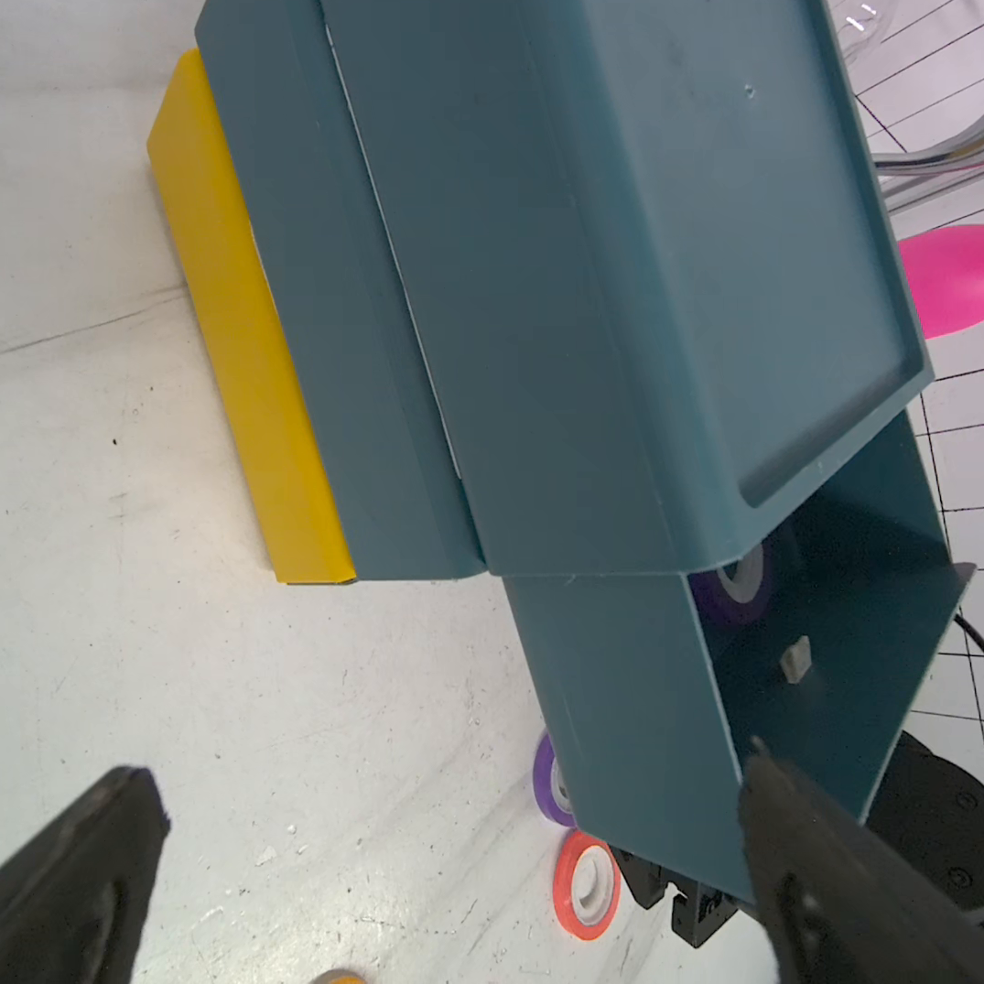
> Quick one: fingertip distance to the yellow strip seen at (190, 150)?
A. 0.06 meters
B. 0.46 meters
C. 0.12 meters
D. 0.23 meters
D.
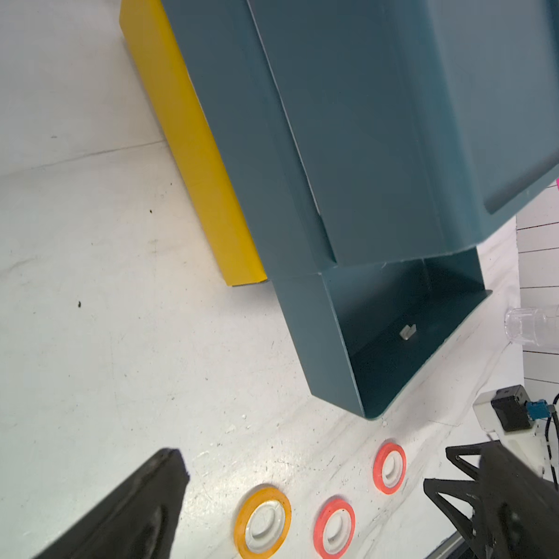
> Quick one: fingertip distance to the yellow strip seen at (146, 30)?
A. 2.32 meters
B. 1.11 meters
C. 0.25 meters
D. 0.53 meters
C.
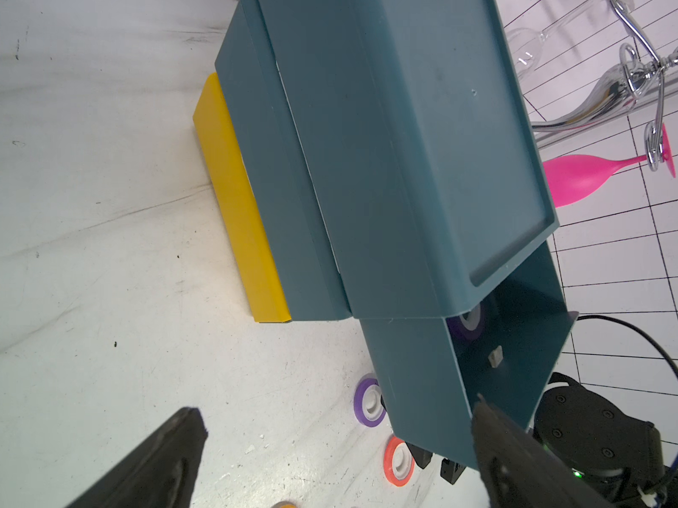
> Quick one: fingertip distance to the yellow strip seen at (211, 116)?
A. 0.15 meters
B. 0.24 meters
C. 0.09 meters
D. 0.38 meters
B.
